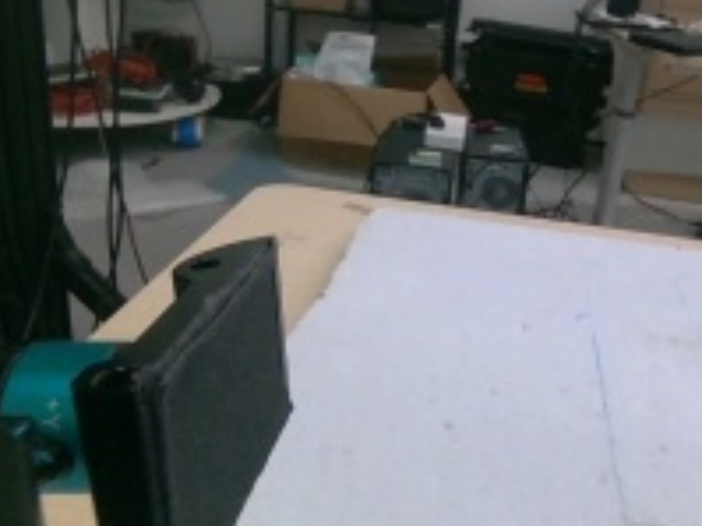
is the camera less than 6 meters away from the surface at (456, 68)
Yes
is the camera less than 1.2 meters away from the surface at (541, 82)
No
is the camera less than 1.1 meters away from the surface at (654, 213)
No
is the camera less than 0.2 meters away from the surface at (206, 457)
Yes
